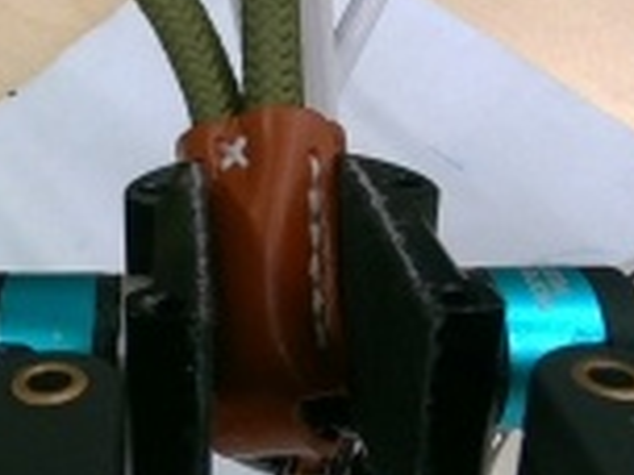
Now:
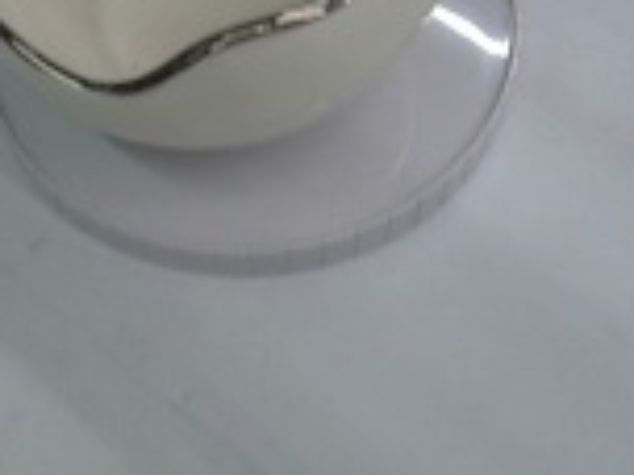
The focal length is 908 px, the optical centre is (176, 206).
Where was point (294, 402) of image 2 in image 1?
out of view
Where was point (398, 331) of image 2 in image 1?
out of view
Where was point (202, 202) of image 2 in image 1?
out of view
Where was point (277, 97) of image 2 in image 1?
out of view
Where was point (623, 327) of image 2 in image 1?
out of view
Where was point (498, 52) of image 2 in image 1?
out of view
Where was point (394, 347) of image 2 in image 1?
out of view
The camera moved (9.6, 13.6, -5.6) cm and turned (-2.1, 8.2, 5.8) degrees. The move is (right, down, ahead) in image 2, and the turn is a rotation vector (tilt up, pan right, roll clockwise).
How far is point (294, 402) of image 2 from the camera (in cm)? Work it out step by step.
Same point in image 1: out of view, so can't triangulate
Depth: about 24.4 cm
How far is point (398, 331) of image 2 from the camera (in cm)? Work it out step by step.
Same point in image 1: out of view, so can't triangulate
Depth: about 24.9 cm
